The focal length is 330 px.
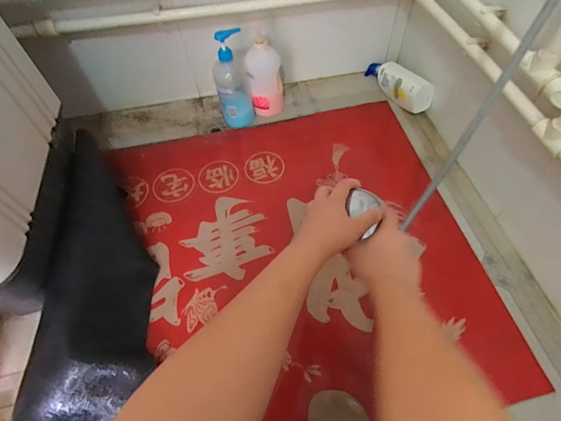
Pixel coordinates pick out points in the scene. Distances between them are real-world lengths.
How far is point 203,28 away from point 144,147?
36.6 cm

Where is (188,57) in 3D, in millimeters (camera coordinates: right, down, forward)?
(-258, -432, 954)

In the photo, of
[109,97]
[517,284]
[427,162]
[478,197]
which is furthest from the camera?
[109,97]

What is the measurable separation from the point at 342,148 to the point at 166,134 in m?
0.518

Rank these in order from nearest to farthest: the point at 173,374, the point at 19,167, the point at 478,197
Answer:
the point at 173,374 < the point at 19,167 < the point at 478,197

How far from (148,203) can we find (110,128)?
31.5 centimetres

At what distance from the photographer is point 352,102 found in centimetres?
103.1

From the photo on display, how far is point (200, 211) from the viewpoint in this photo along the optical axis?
0.829 meters

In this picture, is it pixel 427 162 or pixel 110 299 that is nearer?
pixel 110 299

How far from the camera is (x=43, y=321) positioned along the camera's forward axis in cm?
63.3

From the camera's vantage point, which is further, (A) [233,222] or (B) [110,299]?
(A) [233,222]

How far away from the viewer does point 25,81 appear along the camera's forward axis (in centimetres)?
66.4

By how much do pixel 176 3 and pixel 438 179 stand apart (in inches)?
29.52

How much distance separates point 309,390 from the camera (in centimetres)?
60.8

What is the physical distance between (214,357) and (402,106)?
0.970 metres

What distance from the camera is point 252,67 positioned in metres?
0.886

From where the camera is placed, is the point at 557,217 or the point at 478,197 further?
the point at 478,197

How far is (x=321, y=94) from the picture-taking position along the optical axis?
1.060 meters

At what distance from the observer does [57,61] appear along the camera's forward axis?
861 millimetres

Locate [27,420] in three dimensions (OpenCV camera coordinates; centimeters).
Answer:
(-39.5, 32.9, 54.3)

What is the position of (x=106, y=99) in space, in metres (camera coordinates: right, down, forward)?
(-0.535, -0.342, 1.057)

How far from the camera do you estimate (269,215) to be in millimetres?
801

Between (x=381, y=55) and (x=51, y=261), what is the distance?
1055 mm
